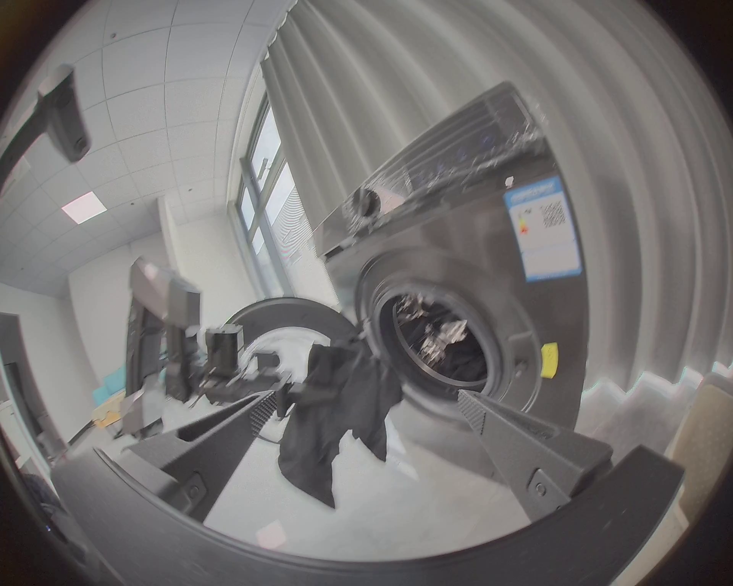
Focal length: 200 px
From the viewpoint of this shot, is the spot at (414, 247) under 60 cm away? Write 1 for yes and 0 for no.
1
Tell me: the spot at (533, 345) or the spot at (286, 146), which is nearer the camera?
It looks like the spot at (533, 345) is nearer.
Tell me the distance from the viewpoint to the spot at (492, 133). Give it in cm.
It's roughly 16.0 cm from the lens.
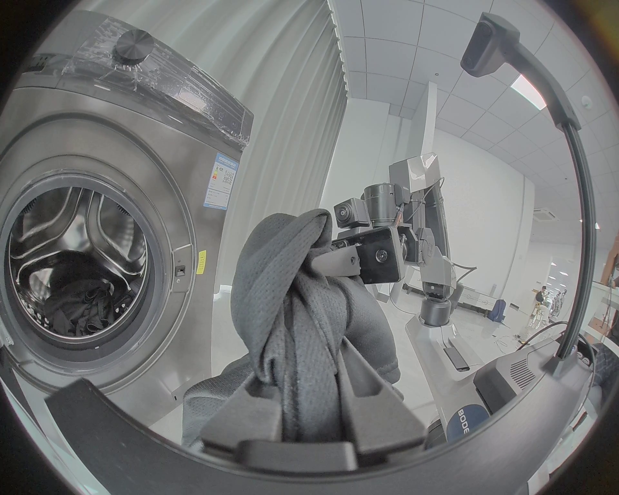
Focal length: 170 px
From the viewpoint of this shot, is the spot at (450, 209) under 100 cm away? Write 1 for yes and 0 for no.
0
Tell me: the spot at (292, 204) or the spot at (386, 254), which is nearer the camera?
It looks like the spot at (386, 254) is nearer.
Tell me the distance from the viewpoint to the spot at (260, 133). Give it in cm.
It's roughly 88.1 cm from the lens.
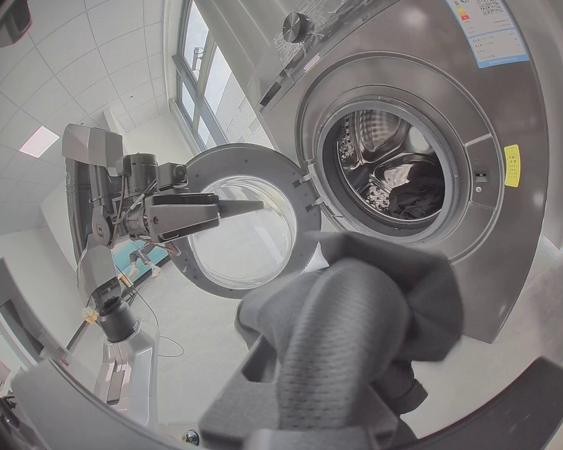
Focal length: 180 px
From the viewpoint of this shot, is the spot at (141, 231) under 10 cm away? Write 1 for yes and 0 for no.
0
Tell me: the spot at (192, 120) or the spot at (392, 226), which is nearer the camera?
It looks like the spot at (392, 226) is nearer.
Tell me the distance from the viewpoint to the spot at (346, 182). Give it in cm.
It's roughly 47.5 cm from the lens.
